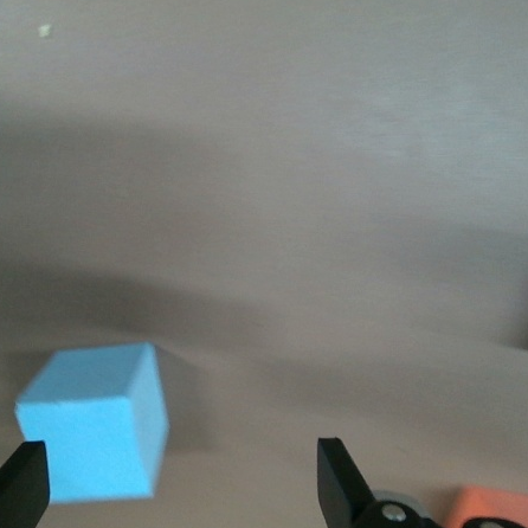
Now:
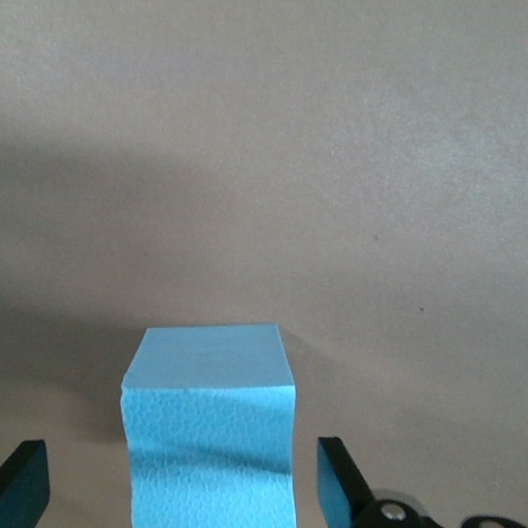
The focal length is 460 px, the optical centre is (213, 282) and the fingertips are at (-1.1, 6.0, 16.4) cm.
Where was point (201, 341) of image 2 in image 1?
[87, 361]
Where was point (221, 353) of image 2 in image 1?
[93, 372]
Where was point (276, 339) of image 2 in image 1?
[138, 357]
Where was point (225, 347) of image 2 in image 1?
[99, 366]
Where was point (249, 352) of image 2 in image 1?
[113, 369]
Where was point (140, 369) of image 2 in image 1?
[31, 389]
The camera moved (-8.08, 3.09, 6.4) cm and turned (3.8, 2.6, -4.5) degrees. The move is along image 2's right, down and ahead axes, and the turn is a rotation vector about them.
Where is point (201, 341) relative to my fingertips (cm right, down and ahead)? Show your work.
Same point in image 1: (87, 361)
Lens distortion: small
Corrected for the turn = (87, 361) rotated by (-3.8, -2.6, 4.5) degrees = (55, 383)
Disparity in x = 55 − 201 = -146 px
Pixels from centre = 55 − 213 = -158 px
Depth = (focal length × move right − pixels from centre × move ahead) / disparity = (460 × (-8.08) − (-158) × 6.4) / (-146) = (-3716.8 − (-1011.2)) / (-146) = -2705.6 / (-146) = 18.5 cm
Right of the camera = (x − centre x) × depth / focal length = (201 − 213) × 18.5 / 460 = -0.5 cm
Down from the camera = (y − centre y) × depth / focal length = (341 − 282) × 18.5 / 460 = 2.4 cm
From the fingertips = (right, down, depth) − fingertips = (-0.5, 2.4, 18.5) − (-1.1, 6.0, 16.4) = (0.6, -3.6, 2.1) cm
Between the fingers? no
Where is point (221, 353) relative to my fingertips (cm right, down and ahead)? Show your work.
Same point in image 1: (93, 372)
Lens distortion: small
Corrected for the turn = (93, 372) rotated by (-3.8, -2.6, 4.5) degrees = (60, 395)
Disparity in x = 60 − 221 = -161 px
Pixels from centre = 60 − 213 = -153 px
Depth = (focal length × move right − pixels from centre × move ahead) / disparity = (460 × (-8.08) − (-153) × 6.4) / (-161) = (-3716.8 − (-979.2)) / (-161) = -2737.6 / (-161) = 17.0 cm
Right of the camera = (x − centre x) × depth / focal length = (221 − 213) × 17.0 / 460 = 0.3 cm
Down from the camera = (y − centre y) × depth / focal length = (353 − 282) × 17.0 / 460 = 2.6 cm
From the fingertips = (right, down, depth) − fingertips = (0.3, 2.6, 17.0) − (-1.1, 6.0, 16.4) = (1.4, -3.4, 0.6) cm
Between the fingers? no
